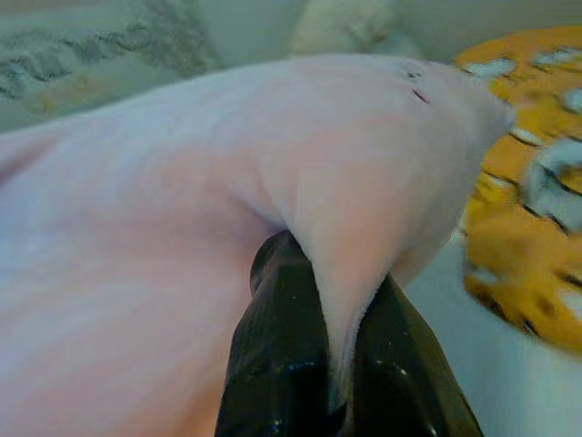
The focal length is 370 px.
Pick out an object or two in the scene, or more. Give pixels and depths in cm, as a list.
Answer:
- pink blanket (183, 182): 11.7 cm

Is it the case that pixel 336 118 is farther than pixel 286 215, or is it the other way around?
pixel 336 118

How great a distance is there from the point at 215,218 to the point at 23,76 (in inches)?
36.68

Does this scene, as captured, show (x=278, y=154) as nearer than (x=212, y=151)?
Yes

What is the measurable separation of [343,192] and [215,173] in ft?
0.165

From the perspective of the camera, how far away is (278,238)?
0.258 ft

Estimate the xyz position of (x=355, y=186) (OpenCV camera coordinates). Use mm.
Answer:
(13, -6, 73)

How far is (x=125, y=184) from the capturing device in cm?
13.1

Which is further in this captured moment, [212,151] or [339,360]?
[212,151]

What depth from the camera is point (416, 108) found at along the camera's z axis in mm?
115

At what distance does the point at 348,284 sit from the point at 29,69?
100.3cm

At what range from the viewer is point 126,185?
0.130m

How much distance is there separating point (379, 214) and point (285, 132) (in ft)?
0.133

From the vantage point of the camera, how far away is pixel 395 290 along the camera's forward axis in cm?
6.4

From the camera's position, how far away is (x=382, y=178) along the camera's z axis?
0.076 m

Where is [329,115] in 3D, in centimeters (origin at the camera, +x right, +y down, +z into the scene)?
(1.1, -2.8, 10.1)

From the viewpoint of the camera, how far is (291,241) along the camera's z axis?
74 mm

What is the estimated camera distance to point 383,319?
0.060 m
